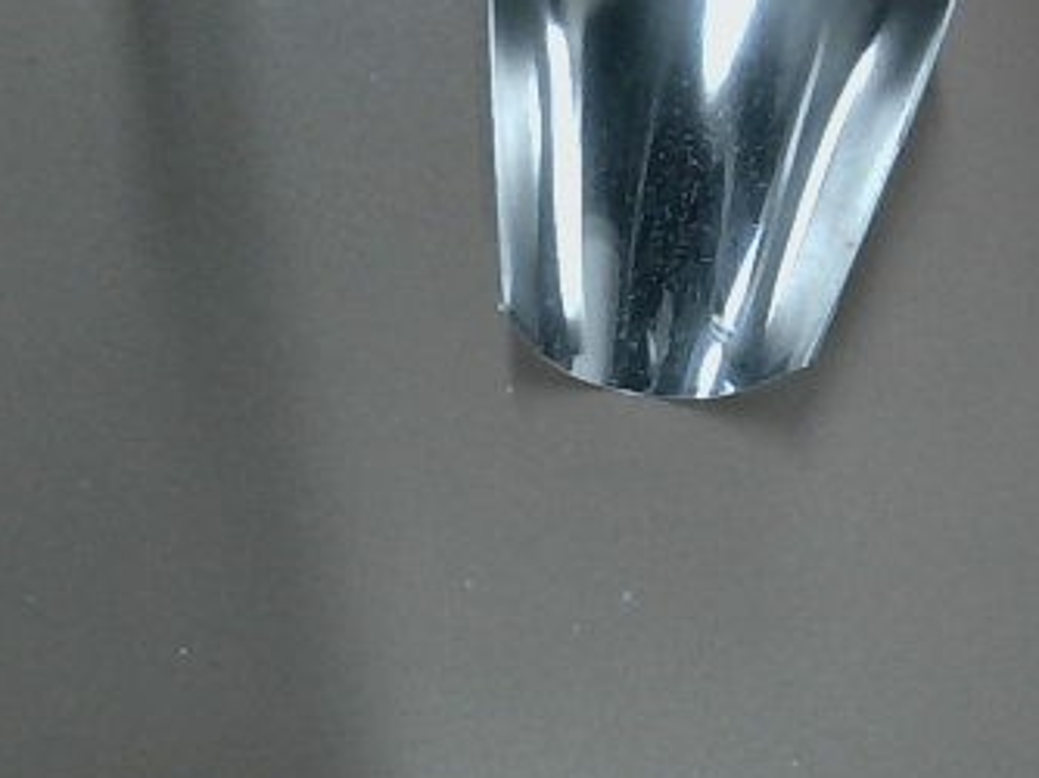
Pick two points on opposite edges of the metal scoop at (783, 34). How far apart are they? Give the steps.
True span: about 9.4 cm
Opposite edges: (493, 34), (941, 34)
Span in the image = 941 - 493 = 448 px
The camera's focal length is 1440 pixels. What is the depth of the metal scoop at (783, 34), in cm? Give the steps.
Distance from the camera = focal length * true span / span in the image = 1440 * 9.4 / 448 = 30.2 cm
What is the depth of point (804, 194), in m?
0.308
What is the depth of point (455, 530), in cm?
32.8
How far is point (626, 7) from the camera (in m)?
0.303
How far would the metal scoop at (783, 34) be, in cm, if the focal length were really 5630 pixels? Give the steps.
Distance from the camera = focal length * true span / span in the image = 5630 * 9.4 / 448 = 118.1 cm
